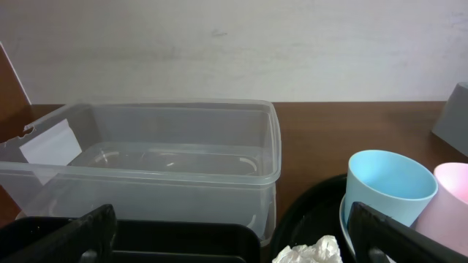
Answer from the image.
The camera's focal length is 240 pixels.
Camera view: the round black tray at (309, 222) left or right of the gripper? Right.
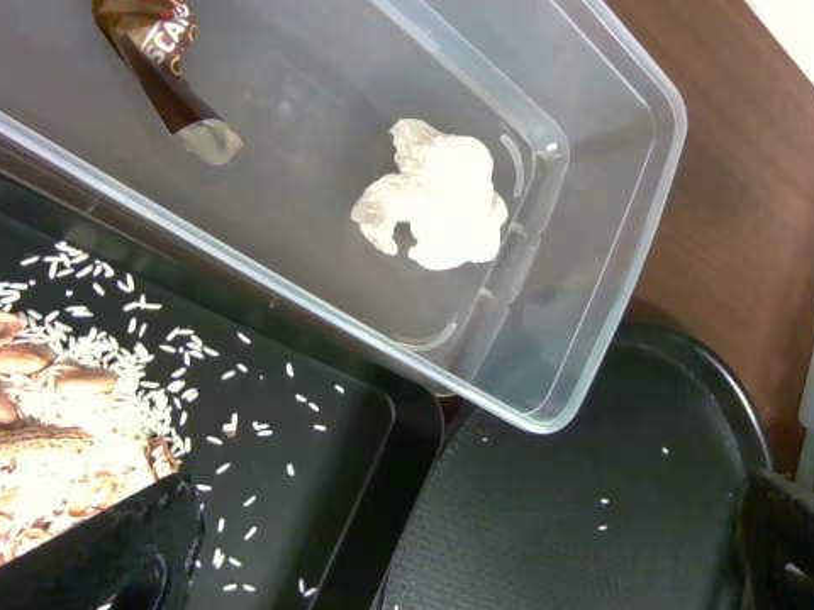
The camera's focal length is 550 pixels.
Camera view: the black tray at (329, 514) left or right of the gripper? Left.
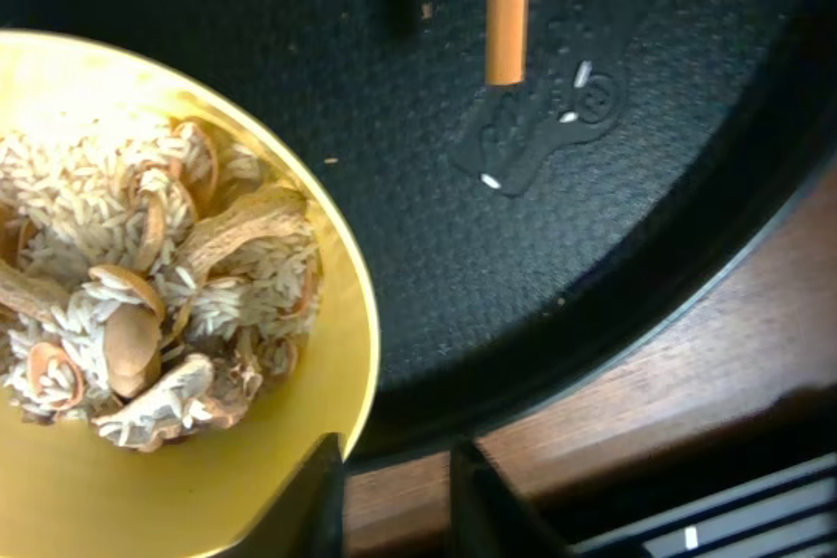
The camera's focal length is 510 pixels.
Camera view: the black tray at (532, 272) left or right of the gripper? Right.
